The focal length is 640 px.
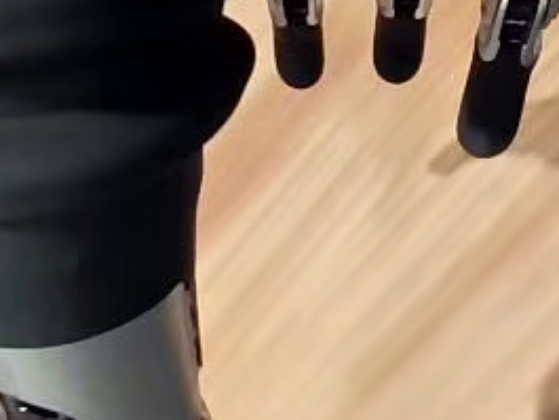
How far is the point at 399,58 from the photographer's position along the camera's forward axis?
0.551ft

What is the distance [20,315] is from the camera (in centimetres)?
6.4

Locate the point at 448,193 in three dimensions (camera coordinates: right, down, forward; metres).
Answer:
(0.066, -0.006, 0.243)

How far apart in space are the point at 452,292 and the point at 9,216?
19.3 cm

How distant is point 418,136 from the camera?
262 mm

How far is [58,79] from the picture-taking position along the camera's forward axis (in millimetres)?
51

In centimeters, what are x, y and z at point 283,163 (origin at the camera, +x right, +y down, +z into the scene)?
(0.2, -2.2, 31.0)

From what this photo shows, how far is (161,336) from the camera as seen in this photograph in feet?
0.234

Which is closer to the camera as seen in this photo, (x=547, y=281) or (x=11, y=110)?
(x=11, y=110)

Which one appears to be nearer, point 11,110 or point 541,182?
point 11,110

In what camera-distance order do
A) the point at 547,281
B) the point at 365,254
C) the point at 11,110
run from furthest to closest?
the point at 365,254
the point at 547,281
the point at 11,110

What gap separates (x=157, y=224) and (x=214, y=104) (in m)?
0.014

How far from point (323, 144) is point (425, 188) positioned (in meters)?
0.064

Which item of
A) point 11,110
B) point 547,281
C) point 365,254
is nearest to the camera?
point 11,110

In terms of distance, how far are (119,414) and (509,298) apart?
0.549 feet

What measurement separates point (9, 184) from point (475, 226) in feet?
0.653

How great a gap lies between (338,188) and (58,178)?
0.233 m

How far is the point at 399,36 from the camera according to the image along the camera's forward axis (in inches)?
6.41

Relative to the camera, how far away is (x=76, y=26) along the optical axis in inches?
1.91

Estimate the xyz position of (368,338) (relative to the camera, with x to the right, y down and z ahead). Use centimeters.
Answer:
(3.4, 5.0, 24.2)

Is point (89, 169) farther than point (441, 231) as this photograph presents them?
No

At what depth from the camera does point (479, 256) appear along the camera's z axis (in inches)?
8.84

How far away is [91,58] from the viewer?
51mm
